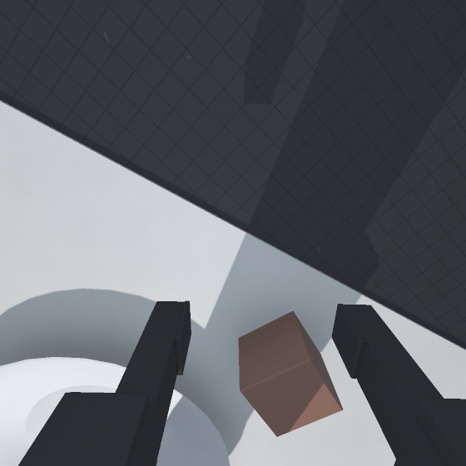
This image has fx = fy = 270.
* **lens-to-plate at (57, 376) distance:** 20.2 cm
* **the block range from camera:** 15.4 cm
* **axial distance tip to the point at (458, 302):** 6.4 cm
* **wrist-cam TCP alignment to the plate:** Left: 14.7 cm, down: 9.3 cm
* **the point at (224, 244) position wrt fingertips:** Left: 2.0 cm, up: 1.1 cm, forward: 6.2 cm
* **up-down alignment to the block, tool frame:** Down: 5.1 cm
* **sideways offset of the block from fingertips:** Right: 1.7 cm
